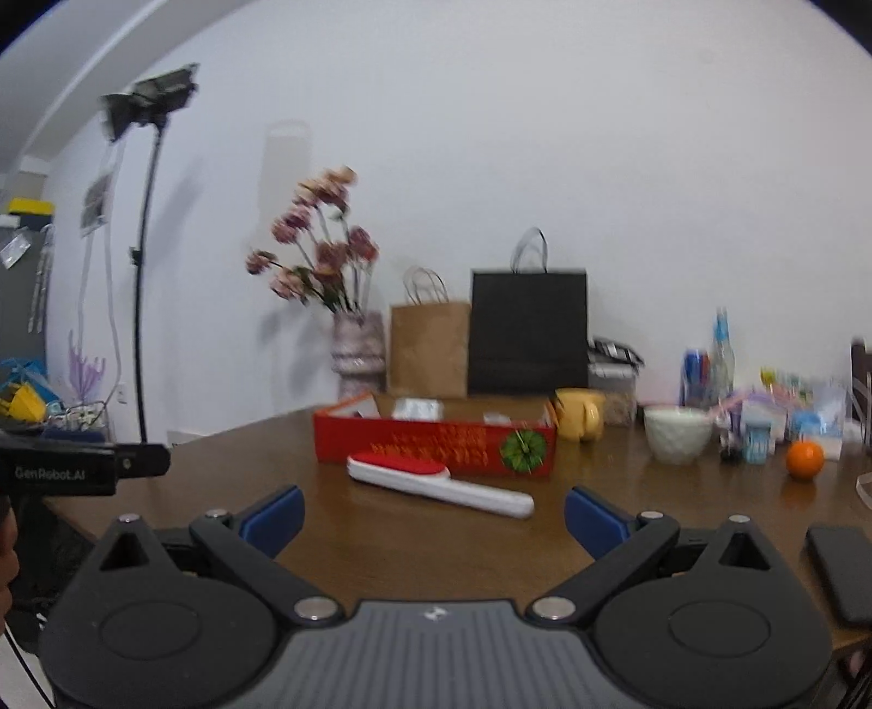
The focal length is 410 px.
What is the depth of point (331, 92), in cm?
100.4
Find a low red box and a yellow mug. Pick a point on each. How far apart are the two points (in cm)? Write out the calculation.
Low red box: at (473, 446), depth ≈ 50.9 cm
Yellow mug: at (579, 407), depth ≈ 69.0 cm
Offset across the image ≈ 21.0 cm
Depth offset = 69.0 - 50.9 = 18.1 cm
Total distance = √(offset across the image² + depth offset²) = √(21.0² + 18.1²) = 27.7 cm
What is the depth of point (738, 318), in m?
0.783
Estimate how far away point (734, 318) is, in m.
0.787
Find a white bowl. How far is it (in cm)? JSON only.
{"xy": [676, 432], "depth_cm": 52.0}
